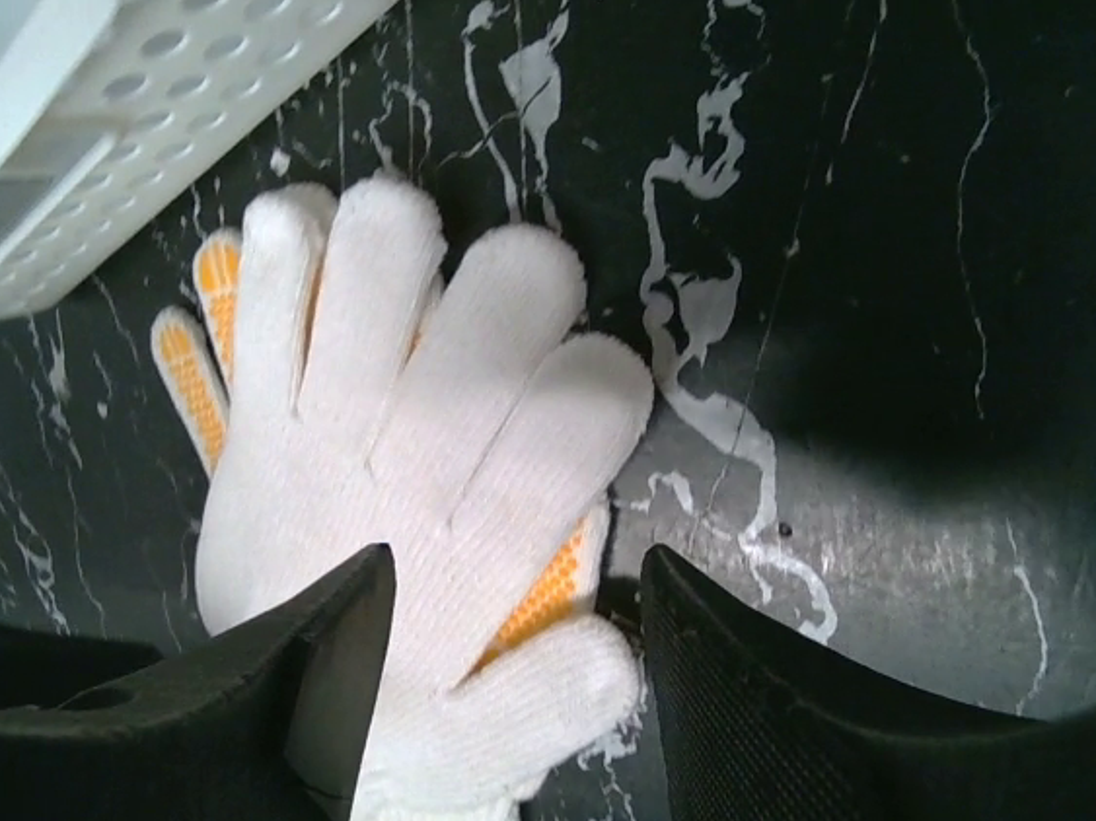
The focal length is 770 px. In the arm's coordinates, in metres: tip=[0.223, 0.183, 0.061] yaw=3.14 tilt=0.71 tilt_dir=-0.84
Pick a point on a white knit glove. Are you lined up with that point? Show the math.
White knit glove: pixel (466, 456)
Where the gripper would land, going straight down: (602, 496)
Offset right in the image ≈ -0.038 m
Offset up in the image ≈ 0.003 m
Image right, in the arm's axes = (cos(yaw), sin(yaw)) = (cos(3.14), sin(3.14)) = (-1.000, 0.002)
Image up, in the arm's axes = (-sin(yaw), cos(yaw)) = (-0.002, -1.000)
Move = offset right * image right + offset up * image up = -0.038 * (-1.000, 0.002) + 0.003 * (-0.002, -1.000) = (0.038, -0.003) m
New position = tip + move = (0.223, 0.183) + (0.038, -0.003) = (0.261, 0.180) m
Distance to move = sqrt(0.038^2 + (-0.003)^2) = 0.038 m
Lined up (within 0.02 m)? 0.038 >= 0.02, so no
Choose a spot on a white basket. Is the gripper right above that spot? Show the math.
White basket: pixel (12, 135)
Where the gripper would land, going straight down: (602, 496)
Offset right in the image ≈ -0.079 m
Offset up in the image ≈ 0.077 m
Image right, in the arm's axes = (cos(yaw), sin(yaw)) = (cos(3.14), sin(3.14)) = (-1.000, 0.002)
Image up, in the arm's axes = (-sin(yaw), cos(yaw)) = (-0.002, -1.000)
Move = offset right * image right + offset up * image up = -0.079 * (-1.000, 0.002) + 0.077 * (-0.002, -1.000) = (0.079, -0.077) m
New position = tip + move = (0.223, 0.183) + (0.079, -0.077) = (0.302, 0.106) m
Distance to move = sqrt(0.079^2 + (-0.077)^2) = 0.110 m
Lined up (within 0.02 m)? 0.110 >= 0.02, so no
